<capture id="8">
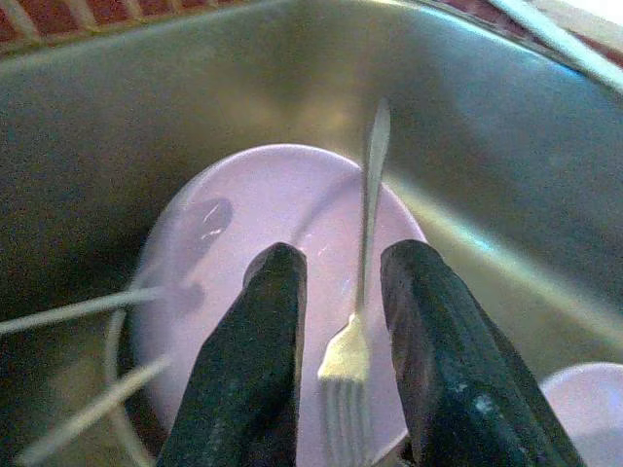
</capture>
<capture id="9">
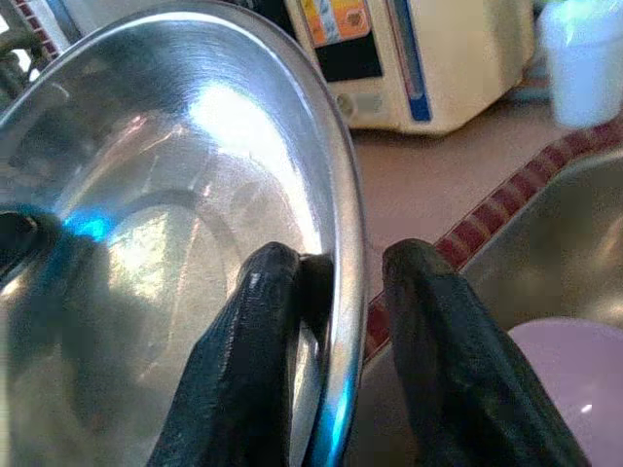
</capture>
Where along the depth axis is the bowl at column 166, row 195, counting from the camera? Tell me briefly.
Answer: Depth: 154 millimeters.
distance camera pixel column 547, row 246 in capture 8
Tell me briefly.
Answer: It's roughly 267 millimeters from the lens.
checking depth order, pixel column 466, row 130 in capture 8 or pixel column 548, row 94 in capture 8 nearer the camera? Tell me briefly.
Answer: Pixel column 548, row 94 in capture 8, I think.
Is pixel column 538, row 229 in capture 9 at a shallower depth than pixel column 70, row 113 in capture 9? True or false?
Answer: false
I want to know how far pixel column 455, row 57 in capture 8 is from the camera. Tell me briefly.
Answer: Depth: 242 millimeters.
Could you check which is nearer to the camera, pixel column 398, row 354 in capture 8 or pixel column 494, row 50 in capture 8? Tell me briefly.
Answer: Closer: pixel column 398, row 354 in capture 8
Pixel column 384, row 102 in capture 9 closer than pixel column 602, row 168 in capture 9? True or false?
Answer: false
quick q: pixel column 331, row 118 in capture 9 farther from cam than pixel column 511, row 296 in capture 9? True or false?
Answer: false
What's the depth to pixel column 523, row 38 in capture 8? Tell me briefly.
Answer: Somewhere near 222 millimeters.
